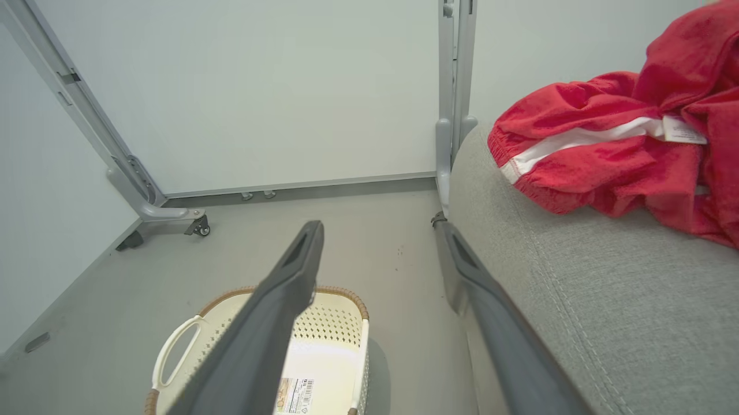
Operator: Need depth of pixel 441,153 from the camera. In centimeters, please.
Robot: 84.5 cm.
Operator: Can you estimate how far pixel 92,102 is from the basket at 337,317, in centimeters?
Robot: 101.2 cm.
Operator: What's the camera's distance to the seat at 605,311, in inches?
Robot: 8.0 in.
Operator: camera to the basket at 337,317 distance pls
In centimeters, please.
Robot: 53.6 cm.
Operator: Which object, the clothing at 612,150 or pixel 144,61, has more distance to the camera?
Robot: Pixel 144,61.
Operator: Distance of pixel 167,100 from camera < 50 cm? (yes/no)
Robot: No.
